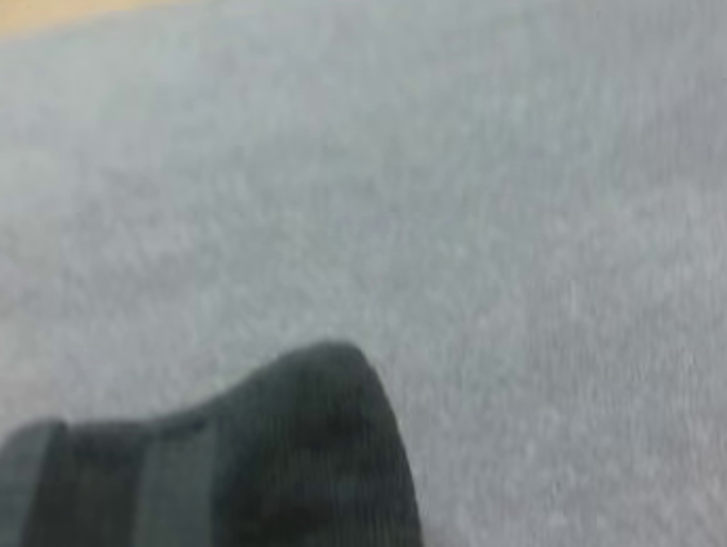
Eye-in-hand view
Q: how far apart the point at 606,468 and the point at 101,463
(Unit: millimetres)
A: 153 mm
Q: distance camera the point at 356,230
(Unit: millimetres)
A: 499 mm
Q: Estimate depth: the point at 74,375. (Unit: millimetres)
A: 469 mm
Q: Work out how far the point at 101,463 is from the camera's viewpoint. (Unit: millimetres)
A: 390 mm
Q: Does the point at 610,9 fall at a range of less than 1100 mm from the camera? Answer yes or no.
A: Yes
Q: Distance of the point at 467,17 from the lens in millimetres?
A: 595 mm
